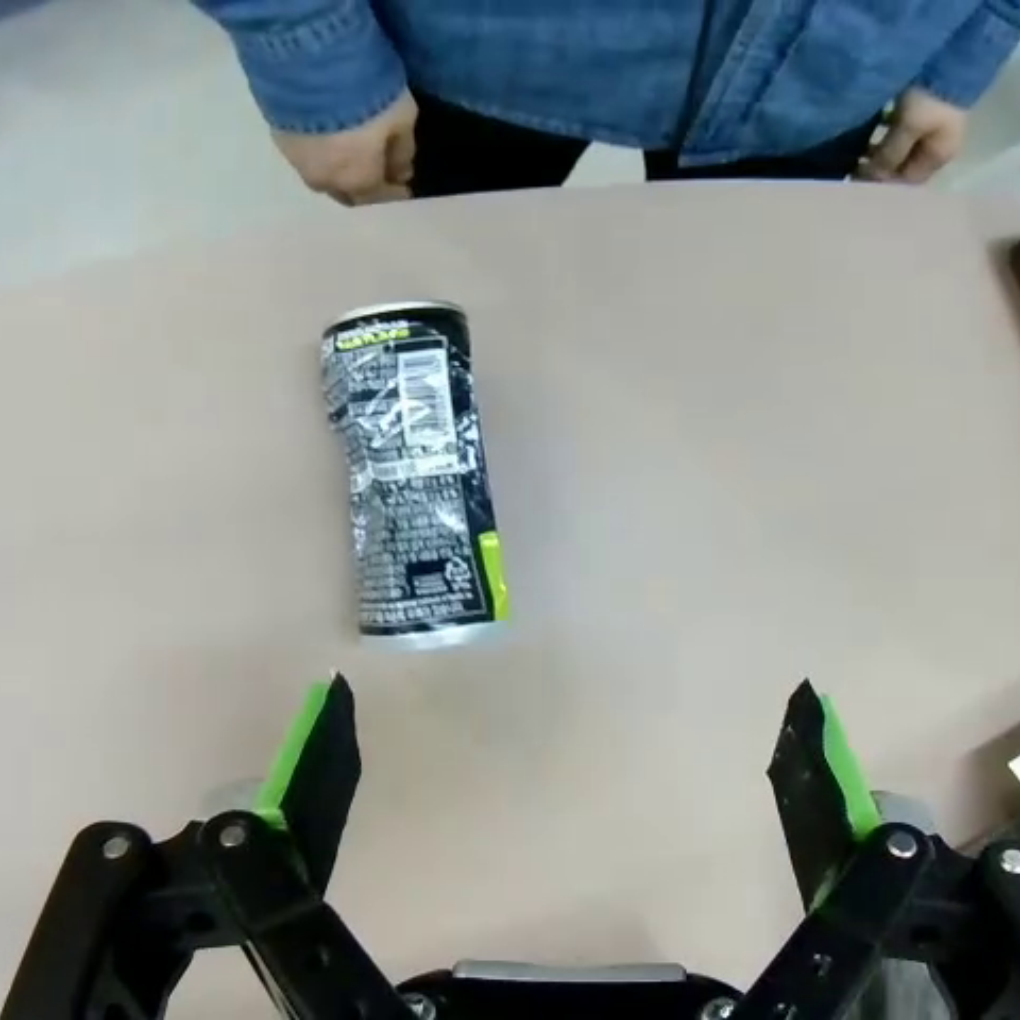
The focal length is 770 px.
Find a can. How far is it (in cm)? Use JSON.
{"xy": [396, 360], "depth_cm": 24.4}
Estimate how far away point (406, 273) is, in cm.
29.5
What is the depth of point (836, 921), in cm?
7.8
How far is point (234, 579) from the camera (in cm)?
27.6
